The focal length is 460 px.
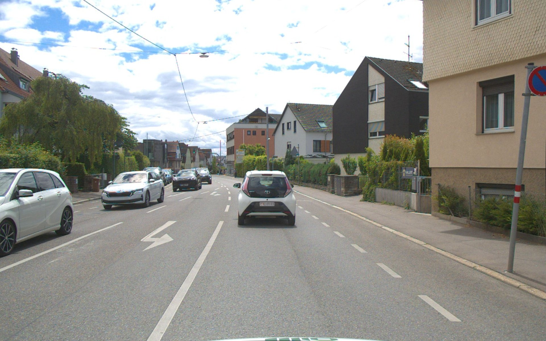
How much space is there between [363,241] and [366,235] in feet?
3.61

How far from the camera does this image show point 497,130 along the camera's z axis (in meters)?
12.3

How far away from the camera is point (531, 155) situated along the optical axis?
1116 centimetres

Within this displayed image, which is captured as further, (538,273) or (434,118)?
(434,118)

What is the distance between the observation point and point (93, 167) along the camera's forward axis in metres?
32.9

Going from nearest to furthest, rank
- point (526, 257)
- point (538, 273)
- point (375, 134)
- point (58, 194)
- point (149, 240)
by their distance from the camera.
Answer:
point (538, 273), point (526, 257), point (149, 240), point (58, 194), point (375, 134)

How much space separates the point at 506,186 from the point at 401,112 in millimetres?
23366

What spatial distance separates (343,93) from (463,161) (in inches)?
1149

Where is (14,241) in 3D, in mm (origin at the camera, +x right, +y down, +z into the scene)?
(-4873, 1304, 8514)

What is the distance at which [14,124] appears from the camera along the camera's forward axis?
26.6 metres

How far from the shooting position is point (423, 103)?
3429 centimetres

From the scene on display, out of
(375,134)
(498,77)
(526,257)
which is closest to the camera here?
(526,257)

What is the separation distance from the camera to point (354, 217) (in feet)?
49.4

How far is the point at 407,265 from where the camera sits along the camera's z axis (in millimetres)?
7534

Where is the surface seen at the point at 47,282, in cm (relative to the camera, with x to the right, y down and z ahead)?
(-313, 149, 627)

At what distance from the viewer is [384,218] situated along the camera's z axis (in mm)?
14310

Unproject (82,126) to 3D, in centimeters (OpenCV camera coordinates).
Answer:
(-1338, -270, 3145)

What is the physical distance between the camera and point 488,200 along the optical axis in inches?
428

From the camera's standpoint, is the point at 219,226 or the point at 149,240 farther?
the point at 219,226

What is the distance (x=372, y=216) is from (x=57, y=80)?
22.2 m

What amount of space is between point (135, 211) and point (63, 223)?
6269mm

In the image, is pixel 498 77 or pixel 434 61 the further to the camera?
pixel 434 61

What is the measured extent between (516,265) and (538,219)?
2454mm
